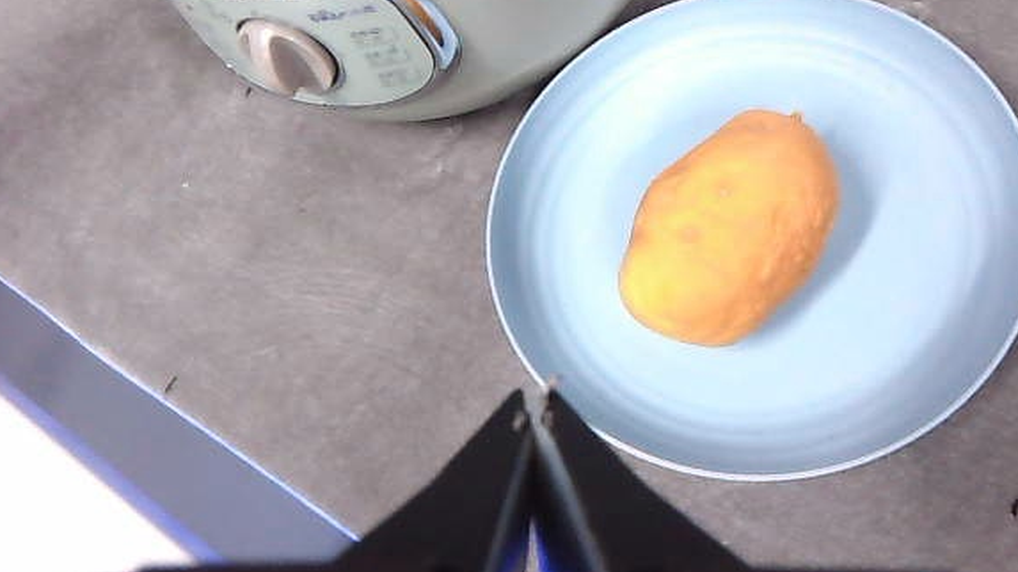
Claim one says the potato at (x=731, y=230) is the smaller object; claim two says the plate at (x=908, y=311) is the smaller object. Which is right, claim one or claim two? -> claim one
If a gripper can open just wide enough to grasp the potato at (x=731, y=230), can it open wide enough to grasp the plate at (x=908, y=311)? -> no
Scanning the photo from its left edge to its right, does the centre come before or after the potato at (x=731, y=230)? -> before
